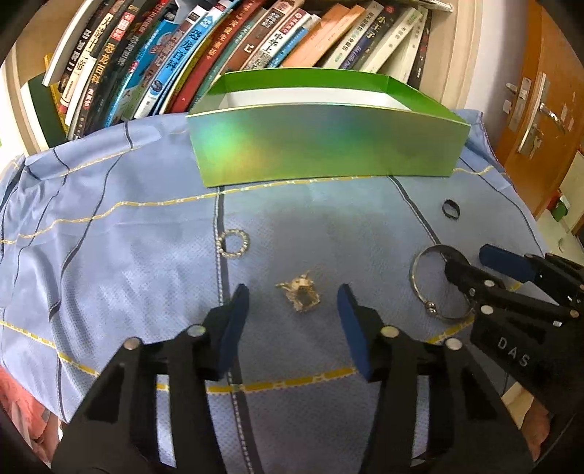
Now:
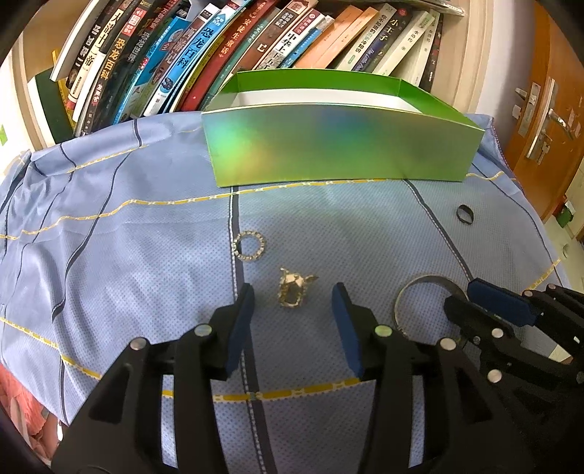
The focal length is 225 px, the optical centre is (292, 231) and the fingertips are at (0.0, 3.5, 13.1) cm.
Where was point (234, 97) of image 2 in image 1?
[222, 98]
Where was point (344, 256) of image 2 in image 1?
[327, 253]
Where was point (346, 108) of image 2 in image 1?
[334, 107]
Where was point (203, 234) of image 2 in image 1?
[190, 233]
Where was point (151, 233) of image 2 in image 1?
[141, 233]
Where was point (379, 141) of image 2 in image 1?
[363, 139]
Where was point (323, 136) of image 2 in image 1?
[311, 136]
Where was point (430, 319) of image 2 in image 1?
[418, 311]
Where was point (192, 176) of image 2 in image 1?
[182, 177]
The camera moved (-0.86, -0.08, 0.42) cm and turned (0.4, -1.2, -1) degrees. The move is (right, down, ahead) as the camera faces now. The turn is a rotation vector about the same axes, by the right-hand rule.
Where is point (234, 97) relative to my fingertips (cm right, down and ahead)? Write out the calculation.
Match in image 1: (222, 98)
Lens distortion: too large to triangulate
Depth by eye ≈ 26.0 cm
Right of the camera ≈ -7.9 cm
Down from the camera ≈ -18.3 cm
From the fingertips = (right, down, depth) - fingertips = (-7.9, -18.3, 26.0) - (0.0, 3.5, 13.1) = (-7.9, -21.8, 12.9) cm
Between the fingers? no
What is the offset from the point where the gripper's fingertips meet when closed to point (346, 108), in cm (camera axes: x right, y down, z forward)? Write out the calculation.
Match in image 1: (334, 107)
Lens distortion: too large to triangulate
Depth by eye ≈ 14.5 cm
Right of the camera ≈ 4.0 cm
Down from the camera ≈ -9.1 cm
From the fingertips = (right, down, depth) - fingertips = (4.0, -9.1, 14.5) - (0.0, 3.5, 13.1) = (4.0, -12.6, 1.4) cm
Between the fingers? no
